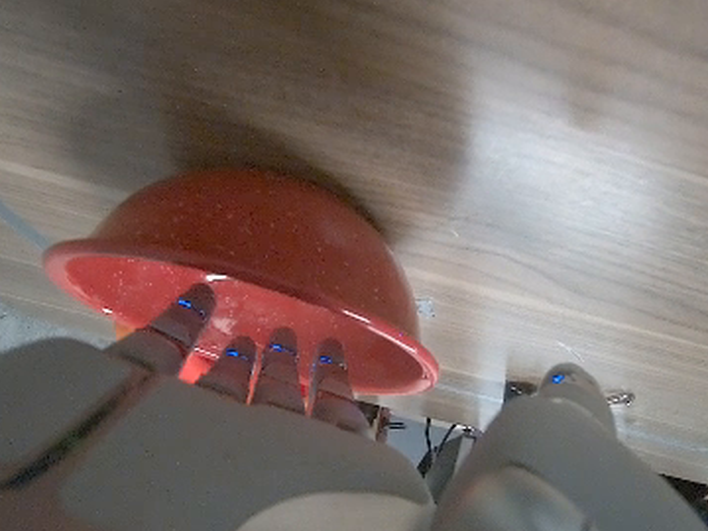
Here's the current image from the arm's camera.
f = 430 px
Question: What is the distance between the camera and the spot at pixel (38, 95)?
Answer: Somewhere near 17 centimeters.

Question: What's the z-distance of the bowl at (238, 272) from the camera?
Answer: Depth: 12 centimeters.

Question: Let me know the depth of the spot at pixel (567, 207).
Answer: About 15 centimeters.

Question: Estimate the real-world distance between the spot at pixel (651, 429) and the bowl at (238, 272).
Answer: approx 47 centimeters

Question: Estimate the distance from the camera to the spot at pixel (500, 329).
Answer: Maybe 27 centimeters.

Question: depth from camera for the spot at pixel (158, 93)
Answer: About 15 centimeters from the camera.

Question: is the spot at pixel (651, 429) nearer to camera compared to the spot at pixel (520, 176)
Answer: no

Question: How far is the spot at pixel (500, 329) away from the spot at pixel (567, 207)?
Answer: That's roughly 13 centimeters.

